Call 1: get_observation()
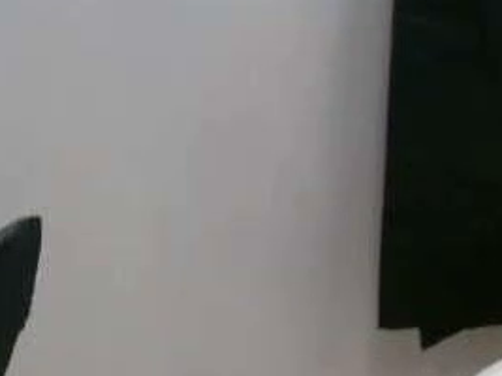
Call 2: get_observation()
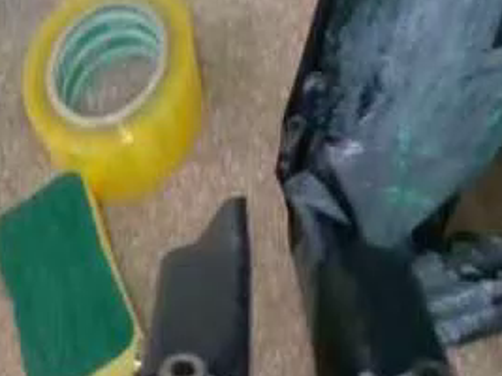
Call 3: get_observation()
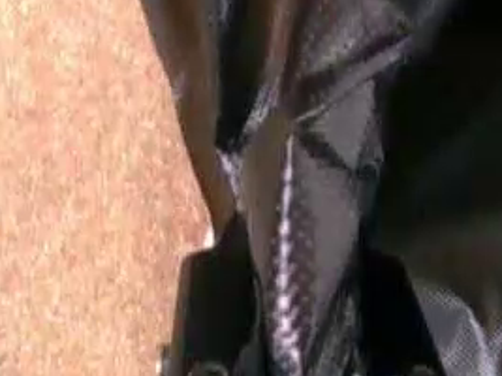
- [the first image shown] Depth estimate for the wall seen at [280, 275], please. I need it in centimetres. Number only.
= 53.6
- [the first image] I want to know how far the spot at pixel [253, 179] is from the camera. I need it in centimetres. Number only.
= 51.1
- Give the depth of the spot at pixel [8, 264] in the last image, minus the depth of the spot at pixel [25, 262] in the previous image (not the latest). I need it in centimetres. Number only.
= -6.5
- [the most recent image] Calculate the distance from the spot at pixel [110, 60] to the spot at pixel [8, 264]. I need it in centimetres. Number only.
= 10.3
